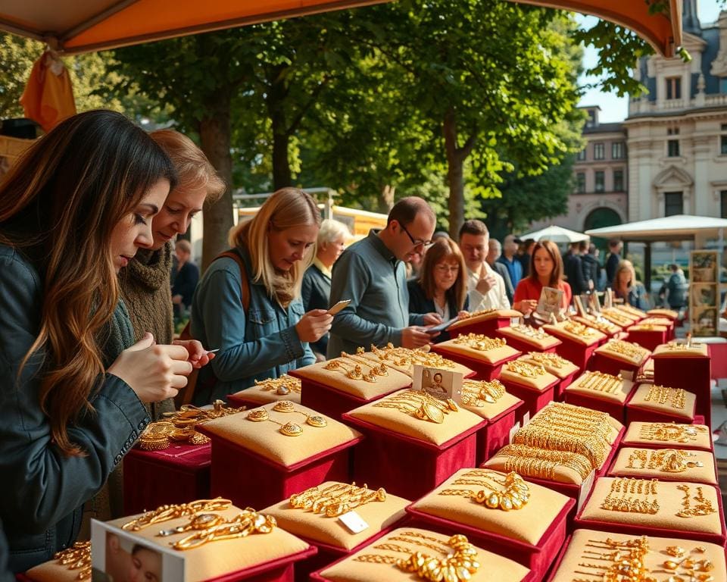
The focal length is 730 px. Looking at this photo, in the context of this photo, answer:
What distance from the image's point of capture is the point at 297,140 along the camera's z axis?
13.0 metres

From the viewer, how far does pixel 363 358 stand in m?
2.54

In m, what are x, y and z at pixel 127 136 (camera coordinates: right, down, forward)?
(-0.43, -0.28, 1.32)

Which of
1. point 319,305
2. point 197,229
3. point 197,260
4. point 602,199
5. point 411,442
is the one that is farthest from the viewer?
point 602,199

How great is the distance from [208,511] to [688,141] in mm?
45896

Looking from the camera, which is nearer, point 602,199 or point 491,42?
point 491,42

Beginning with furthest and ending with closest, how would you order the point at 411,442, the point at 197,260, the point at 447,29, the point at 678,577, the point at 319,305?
the point at 197,260, the point at 447,29, the point at 319,305, the point at 411,442, the point at 678,577

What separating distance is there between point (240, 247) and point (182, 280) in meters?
7.93

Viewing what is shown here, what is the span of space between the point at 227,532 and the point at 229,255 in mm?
1623

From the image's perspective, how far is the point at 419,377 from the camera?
7.34 feet

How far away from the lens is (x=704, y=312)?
278 inches

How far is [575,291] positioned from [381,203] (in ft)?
22.8

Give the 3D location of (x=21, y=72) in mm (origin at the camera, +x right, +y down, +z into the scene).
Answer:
(-7940, -5074, 16875)

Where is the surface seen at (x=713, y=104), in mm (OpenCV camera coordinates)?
(20033, -10677, 41562)

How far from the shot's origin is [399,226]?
3.65 m

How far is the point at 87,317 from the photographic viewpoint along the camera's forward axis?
1.24 m

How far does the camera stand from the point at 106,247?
1276 millimetres

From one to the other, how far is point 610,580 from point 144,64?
712 centimetres

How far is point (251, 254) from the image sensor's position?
109 inches

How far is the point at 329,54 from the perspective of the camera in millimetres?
6621

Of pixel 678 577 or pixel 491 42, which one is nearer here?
pixel 678 577

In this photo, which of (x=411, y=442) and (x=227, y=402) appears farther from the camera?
(x=227, y=402)

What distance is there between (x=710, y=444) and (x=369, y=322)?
1.60m
